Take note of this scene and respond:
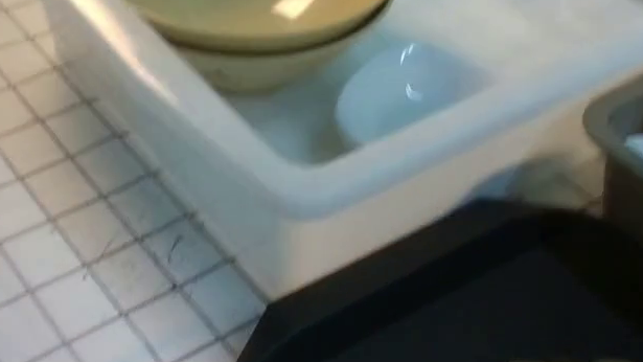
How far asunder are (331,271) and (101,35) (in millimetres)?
189

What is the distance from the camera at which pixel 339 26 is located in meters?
0.623

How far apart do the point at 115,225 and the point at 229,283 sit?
0.287 feet

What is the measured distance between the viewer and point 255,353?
52.0 centimetres

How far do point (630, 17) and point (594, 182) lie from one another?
0.201m

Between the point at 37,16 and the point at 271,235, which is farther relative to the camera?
the point at 37,16

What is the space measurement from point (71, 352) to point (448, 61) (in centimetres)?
35.1

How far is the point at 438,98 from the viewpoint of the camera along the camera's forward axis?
0.693 m

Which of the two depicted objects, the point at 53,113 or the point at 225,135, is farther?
the point at 53,113

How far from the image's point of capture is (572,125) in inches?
23.40

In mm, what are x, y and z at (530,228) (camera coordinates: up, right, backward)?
(-29, 125, -595)

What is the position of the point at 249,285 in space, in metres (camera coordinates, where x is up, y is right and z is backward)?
(-0.064, -0.044, -0.580)

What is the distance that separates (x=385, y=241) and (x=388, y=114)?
0.138 metres

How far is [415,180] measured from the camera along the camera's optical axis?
527 mm

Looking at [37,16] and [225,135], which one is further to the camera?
[37,16]

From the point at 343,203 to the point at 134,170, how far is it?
0.229 meters

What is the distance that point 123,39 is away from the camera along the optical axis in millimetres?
524

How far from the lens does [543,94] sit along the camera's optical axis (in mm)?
508

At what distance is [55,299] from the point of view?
56.2cm

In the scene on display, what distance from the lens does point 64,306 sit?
559 millimetres

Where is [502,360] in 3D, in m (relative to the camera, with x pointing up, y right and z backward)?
(-0.100, 0.100, -0.548)
